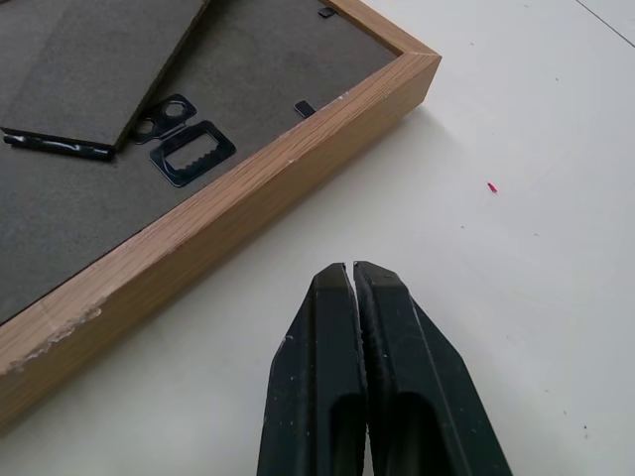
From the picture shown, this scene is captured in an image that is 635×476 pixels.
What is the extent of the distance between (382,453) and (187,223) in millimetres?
72

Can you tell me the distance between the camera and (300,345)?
0.07 meters

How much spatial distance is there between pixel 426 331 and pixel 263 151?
7.5 centimetres

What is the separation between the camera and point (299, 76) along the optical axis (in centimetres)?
14.6

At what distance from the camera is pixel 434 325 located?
0.234 feet

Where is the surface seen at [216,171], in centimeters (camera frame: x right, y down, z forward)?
(-2.9, -2.0, 11.8)

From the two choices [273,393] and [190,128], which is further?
[190,128]

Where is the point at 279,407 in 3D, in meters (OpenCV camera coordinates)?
(-0.005, 0.026, 0.060)

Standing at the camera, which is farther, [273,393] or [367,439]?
[367,439]

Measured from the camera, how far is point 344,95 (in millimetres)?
131

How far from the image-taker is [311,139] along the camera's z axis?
0.401 ft

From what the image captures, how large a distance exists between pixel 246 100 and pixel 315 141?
0.106 feet

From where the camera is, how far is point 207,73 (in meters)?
0.14

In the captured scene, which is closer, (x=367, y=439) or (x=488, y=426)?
(x=488, y=426)

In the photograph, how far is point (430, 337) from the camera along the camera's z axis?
0.07 meters

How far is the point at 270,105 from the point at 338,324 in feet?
0.30

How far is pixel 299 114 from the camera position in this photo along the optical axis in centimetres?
12.9

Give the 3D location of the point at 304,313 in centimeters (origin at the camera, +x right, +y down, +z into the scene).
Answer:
(-0.2, 1.4, 7.4)

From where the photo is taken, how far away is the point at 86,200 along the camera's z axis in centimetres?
11.3

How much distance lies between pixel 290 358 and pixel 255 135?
81 mm
